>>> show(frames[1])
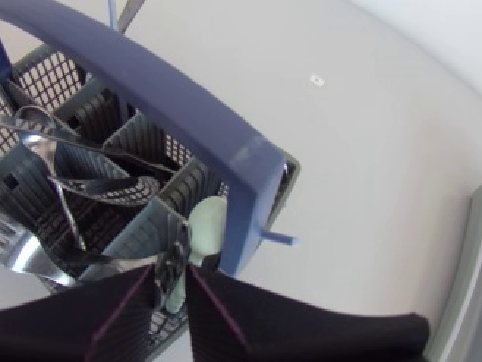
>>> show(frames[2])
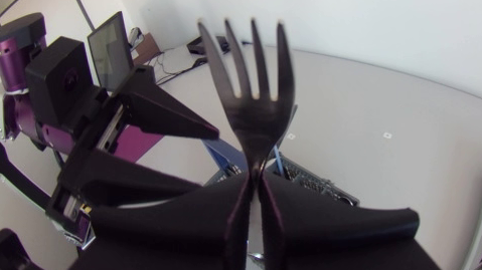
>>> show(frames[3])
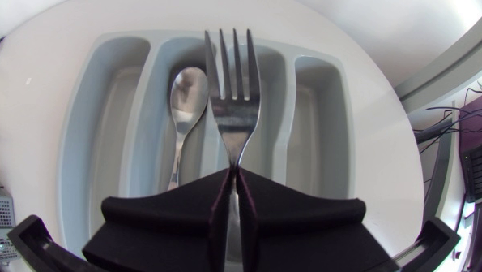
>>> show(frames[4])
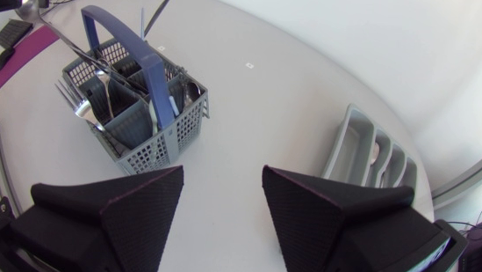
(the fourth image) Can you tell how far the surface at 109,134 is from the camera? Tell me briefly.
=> About 217 mm.
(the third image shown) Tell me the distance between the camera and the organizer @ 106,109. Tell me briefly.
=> Close to 178 mm.
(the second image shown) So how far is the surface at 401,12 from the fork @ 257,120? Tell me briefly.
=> Somewhere around 625 mm.
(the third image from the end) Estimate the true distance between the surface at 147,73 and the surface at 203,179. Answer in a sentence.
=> It comes to 393 mm.
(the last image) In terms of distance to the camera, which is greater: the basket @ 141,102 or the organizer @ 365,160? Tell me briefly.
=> The organizer, by depth.
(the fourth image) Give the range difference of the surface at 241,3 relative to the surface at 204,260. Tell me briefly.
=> By about 379 mm.
